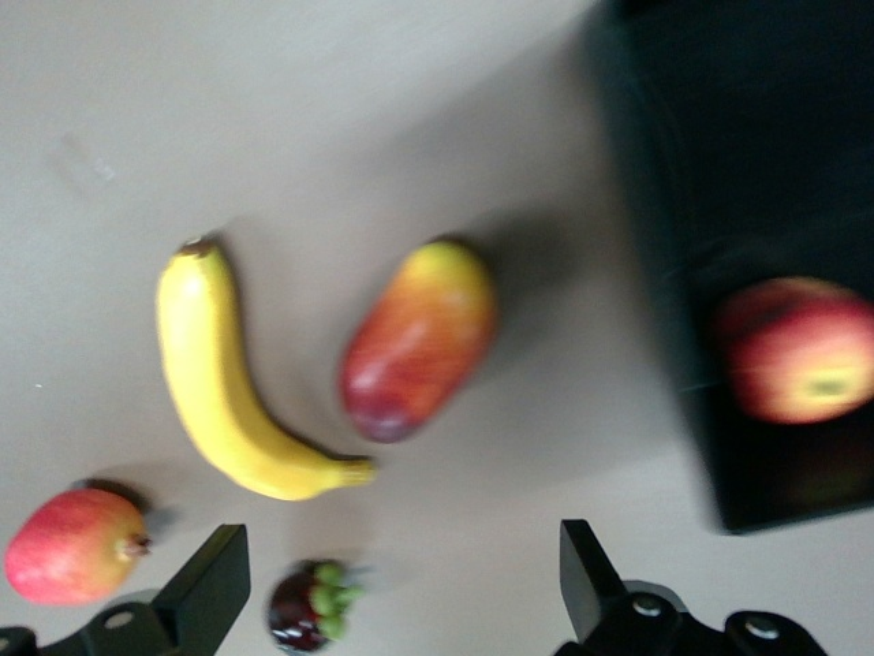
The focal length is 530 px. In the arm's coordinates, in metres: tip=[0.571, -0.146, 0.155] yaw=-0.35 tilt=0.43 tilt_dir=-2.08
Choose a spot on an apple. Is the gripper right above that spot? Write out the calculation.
Apple: pixel (800, 349)
Spot straight below the gripper: (434, 351)
Offset right in the image ≈ 0.169 m
Offset up in the image ≈ 0.006 m
Image right, in the arm's axes = (cos(yaw), sin(yaw)) = (cos(-0.35), sin(-0.35)) = (0.939, -0.343)
Image up, in the arm's axes = (-sin(yaw), cos(yaw)) = (0.343, 0.939)
Move = offset right × image right + offset up × image up = 0.169 × (0.939, -0.343) + 0.006 × (0.343, 0.939) = (0.161, -0.052) m
Goal = tip + move = (0.571, -0.146) + (0.161, -0.052) = (0.732, -0.198) m
Distance to move = √(0.161² + (-0.052)²) = 0.169 m
Lined up (within 0.02 m)? 0.169 ≥ 0.02, so no
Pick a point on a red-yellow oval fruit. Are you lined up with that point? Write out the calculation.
Red-yellow oval fruit: pixel (417, 343)
Spot straight below the gripper: (434, 351)
Offset right in the image ≈ -0.008 m
Offset up in the image ≈ 0.004 m
Image right, in the arm's axes = (cos(yaw), sin(yaw)) = (cos(-0.35), sin(-0.35)) = (0.939, -0.343)
Image up, in the arm's axes = (-sin(yaw), cos(yaw)) = (0.343, 0.939)
Move = offset right × image right + offset up × image up = -0.008 × (0.939, -0.343) + 0.004 × (0.343, 0.939) = (-0.006, 0.007) m
Goal = tip + move = (0.571, -0.146) + (-0.006, 0.007) = (0.565, -0.139) m
Distance to move = √((-0.006)² + 0.007²) = 0.009 m
Lined up (within 0.02 m)? 0.009 < 0.02, so yes
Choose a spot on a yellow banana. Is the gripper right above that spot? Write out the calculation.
Yellow banana: pixel (226, 381)
Spot straight below the gripper: (434, 351)
Offset right in the image ≈ -0.126 m
Offset up in the image ≈ -0.040 m
Image right, in the arm's axes = (cos(yaw), sin(yaw)) = (cos(-0.35), sin(-0.35)) = (0.939, -0.343)
Image up, in the arm's axes = (-sin(yaw), cos(yaw)) = (0.343, 0.939)
Move = offset right × image right + offset up × image up = -0.126 × (0.939, -0.343) + (-0.040) × (0.343, 0.939) = (-0.132, 0.006) m
Goal = tip + move = (0.571, -0.146) + (-0.132, 0.006) = (0.439, -0.140) m
Distance to move = √((-0.132)² + 0.006²) = 0.132 m
Lined up (within 0.02 m)? 0.132 ≥ 0.02, so no
